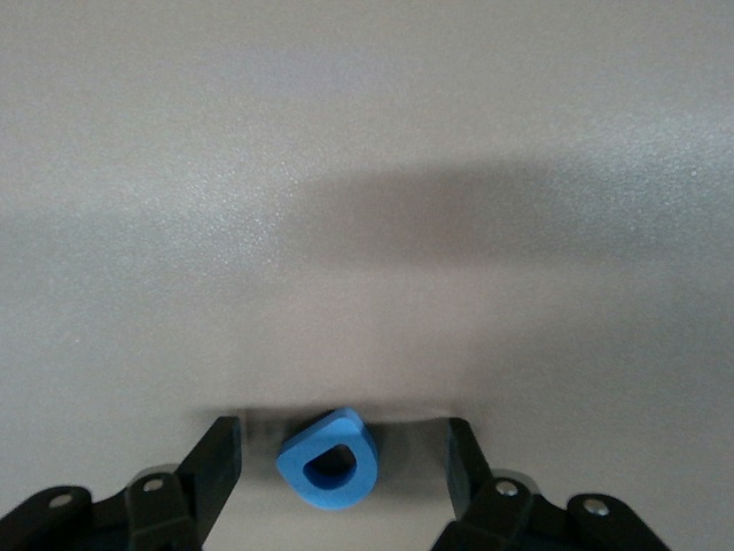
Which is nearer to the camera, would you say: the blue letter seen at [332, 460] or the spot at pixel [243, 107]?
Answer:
spot at pixel [243, 107]
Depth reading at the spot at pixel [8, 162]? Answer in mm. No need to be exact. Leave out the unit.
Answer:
148
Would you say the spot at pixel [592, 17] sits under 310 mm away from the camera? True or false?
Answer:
True
